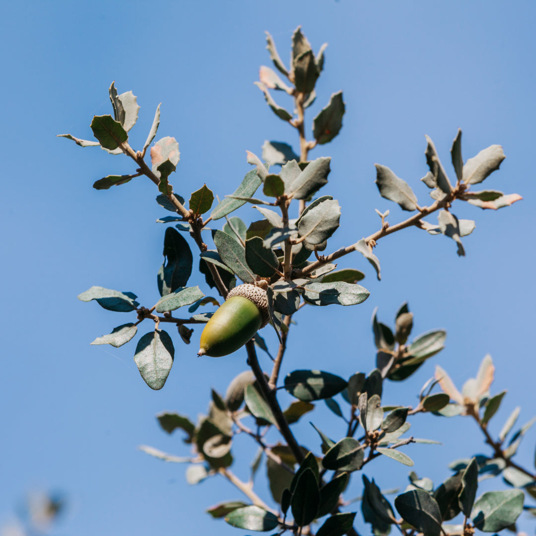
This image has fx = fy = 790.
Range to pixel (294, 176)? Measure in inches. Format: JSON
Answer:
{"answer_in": 9.9}
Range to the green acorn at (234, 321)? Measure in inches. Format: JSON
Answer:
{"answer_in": 10.2}
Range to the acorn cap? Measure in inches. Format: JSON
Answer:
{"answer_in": 10.6}
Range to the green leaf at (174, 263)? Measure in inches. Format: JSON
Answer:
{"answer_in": 11.6}
